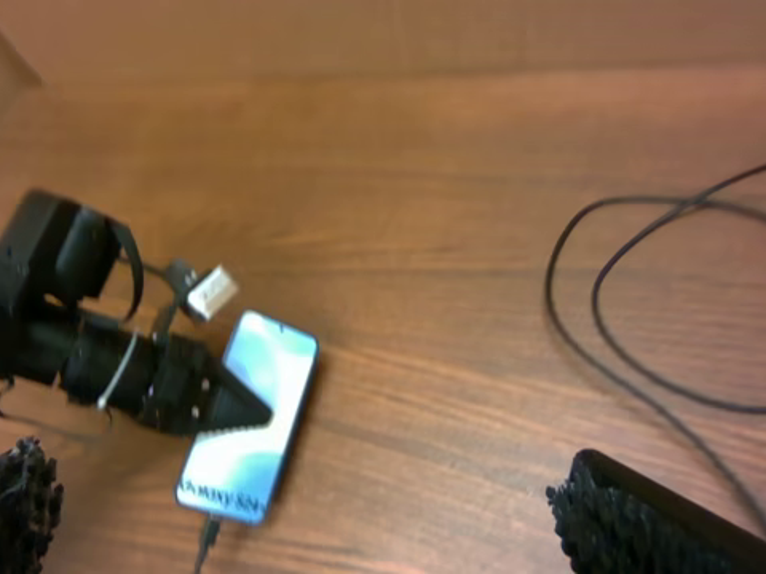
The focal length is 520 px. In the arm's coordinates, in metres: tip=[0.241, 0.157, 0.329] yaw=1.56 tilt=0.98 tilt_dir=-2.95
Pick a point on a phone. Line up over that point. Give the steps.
Phone: pixel (232, 471)
Going straight down, the gripper lands at: (452, 554)
Error right in the picture ≈ -0.167 m
Error up in the picture ≈ 0.059 m
Picture right, in the arm's axes = (cos(yaw), sin(yaw)) = (cos(1.56), sin(1.56)) = (0.011, 1.000)
Picture up, in the arm's axes = (-sin(yaw), cos(yaw)) = (-1.000, 0.011)
Move = error right × picture right + error up × picture up = -0.167 × (0.011, 1.000) + 0.059 × (-1.000, 0.011) = (-0.061, -0.166) m
New position = tip + move = (0.241, 0.157) + (-0.061, -0.166) = (0.180, -0.009) m
Distance to move = √((-0.061)² + (-0.166)²) = 0.177 m
Lined up to begin with (within 0.02 m)? 0.177 ≥ 0.02, so no
